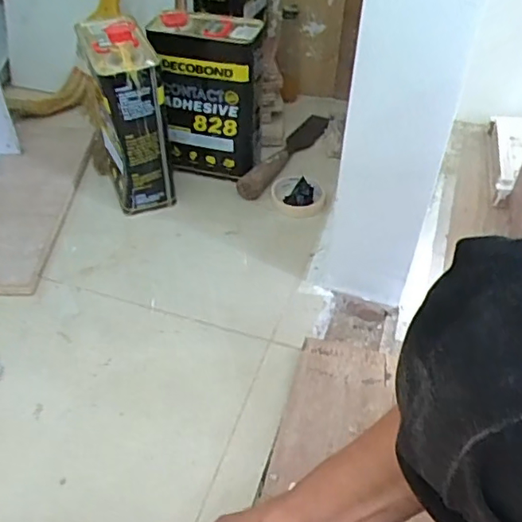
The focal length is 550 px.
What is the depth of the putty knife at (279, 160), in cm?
102.1
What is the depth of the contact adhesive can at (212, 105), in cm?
90.7
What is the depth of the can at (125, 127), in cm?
84.8
